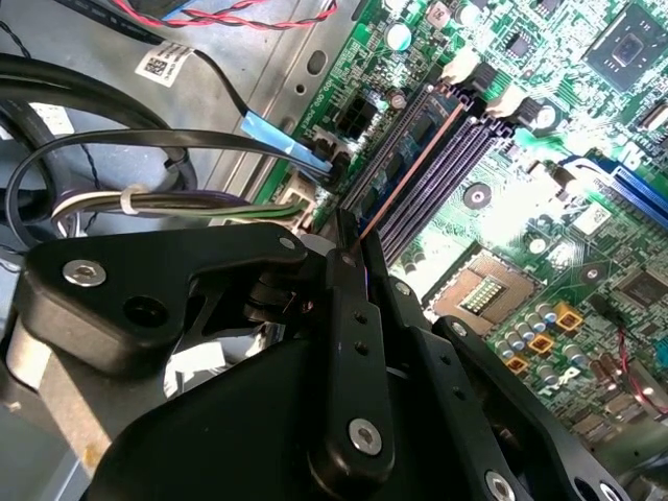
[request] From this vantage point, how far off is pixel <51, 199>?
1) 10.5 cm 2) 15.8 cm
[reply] 2
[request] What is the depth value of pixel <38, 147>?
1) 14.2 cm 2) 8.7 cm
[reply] 1
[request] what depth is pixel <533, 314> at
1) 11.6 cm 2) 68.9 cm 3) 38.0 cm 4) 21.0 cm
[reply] 4
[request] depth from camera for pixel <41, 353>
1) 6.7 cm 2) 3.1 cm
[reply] 1
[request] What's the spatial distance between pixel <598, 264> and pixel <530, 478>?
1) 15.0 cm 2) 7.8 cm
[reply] 1
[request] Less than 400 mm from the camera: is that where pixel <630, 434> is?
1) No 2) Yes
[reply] 2
